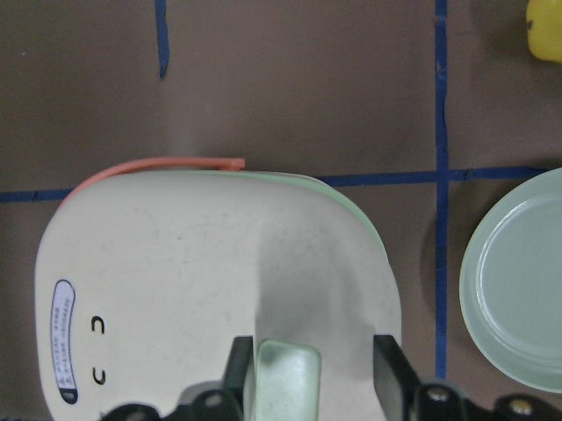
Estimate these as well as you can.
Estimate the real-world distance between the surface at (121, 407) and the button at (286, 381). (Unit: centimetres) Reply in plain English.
The surface at (121, 407) and the button at (286, 381) sit about 7.4 cm from each other.
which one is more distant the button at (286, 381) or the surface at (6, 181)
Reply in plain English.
Checking the button at (286, 381) against the surface at (6, 181), the farther from the camera turns out to be the surface at (6, 181).
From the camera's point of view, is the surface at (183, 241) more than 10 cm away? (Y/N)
Y.
